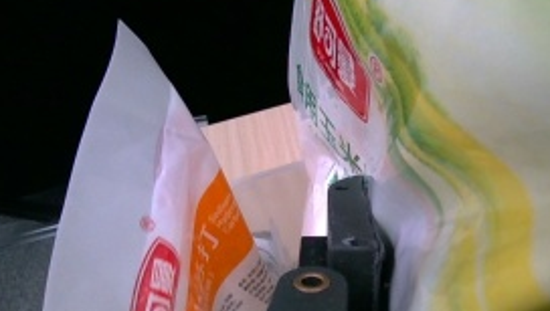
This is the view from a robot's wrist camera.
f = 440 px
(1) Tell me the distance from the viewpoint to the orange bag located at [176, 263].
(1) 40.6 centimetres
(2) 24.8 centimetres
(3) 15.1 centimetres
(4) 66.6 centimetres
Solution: 3
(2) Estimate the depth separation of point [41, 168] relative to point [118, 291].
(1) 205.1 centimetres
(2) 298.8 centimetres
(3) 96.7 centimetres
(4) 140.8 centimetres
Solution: 3
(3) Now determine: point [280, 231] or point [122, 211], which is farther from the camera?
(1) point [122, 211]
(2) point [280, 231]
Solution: 2
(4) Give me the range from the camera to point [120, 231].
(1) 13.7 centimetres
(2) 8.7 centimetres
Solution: 1
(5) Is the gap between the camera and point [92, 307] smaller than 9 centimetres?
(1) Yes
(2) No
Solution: 2
